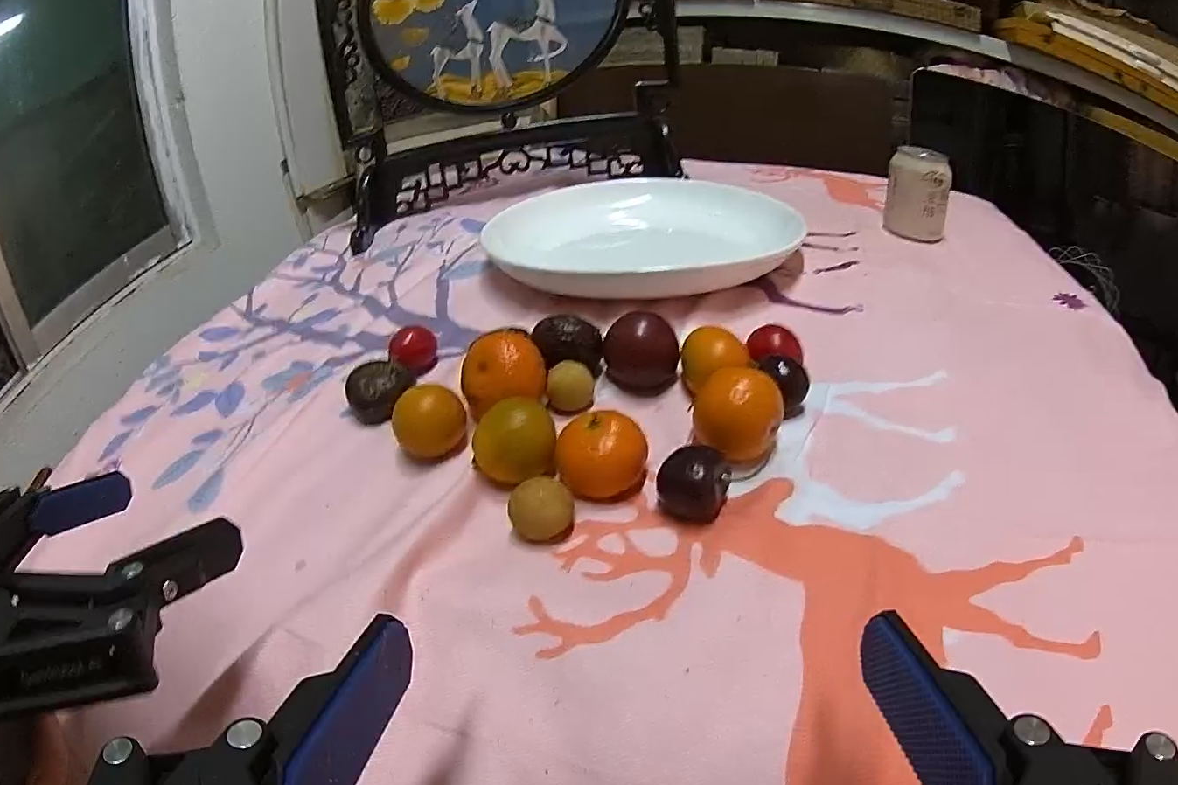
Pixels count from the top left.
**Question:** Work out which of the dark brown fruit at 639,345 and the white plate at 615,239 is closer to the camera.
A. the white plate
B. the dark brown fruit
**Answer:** B.

